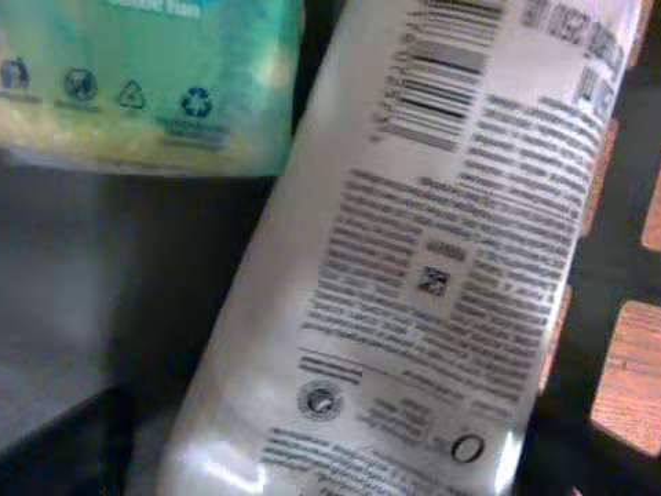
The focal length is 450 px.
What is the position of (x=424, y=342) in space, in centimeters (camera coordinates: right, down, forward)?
(1.5, 1.5, 7.1)

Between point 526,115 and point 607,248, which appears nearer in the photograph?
point 526,115

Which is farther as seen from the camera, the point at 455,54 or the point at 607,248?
the point at 607,248

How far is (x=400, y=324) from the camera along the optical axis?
0.071 meters

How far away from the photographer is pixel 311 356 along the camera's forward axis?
0.071 meters

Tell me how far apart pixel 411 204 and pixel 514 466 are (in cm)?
4.6

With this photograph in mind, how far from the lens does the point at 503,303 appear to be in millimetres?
70

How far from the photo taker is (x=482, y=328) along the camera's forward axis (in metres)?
0.071

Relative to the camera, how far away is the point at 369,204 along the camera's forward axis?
0.229 ft

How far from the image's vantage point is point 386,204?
7.0cm

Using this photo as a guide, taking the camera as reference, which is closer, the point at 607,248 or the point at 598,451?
the point at 598,451

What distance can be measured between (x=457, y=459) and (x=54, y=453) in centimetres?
6.7

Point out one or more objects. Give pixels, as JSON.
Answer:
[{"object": "green pack", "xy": [112, 83]}]

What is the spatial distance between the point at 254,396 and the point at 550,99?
0.066 meters

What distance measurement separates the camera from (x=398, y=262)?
0.070 metres

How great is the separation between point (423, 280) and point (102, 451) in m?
0.071

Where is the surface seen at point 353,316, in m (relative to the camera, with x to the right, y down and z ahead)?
(0.004, 0.011, 0.070)

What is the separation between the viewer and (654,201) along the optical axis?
84 millimetres
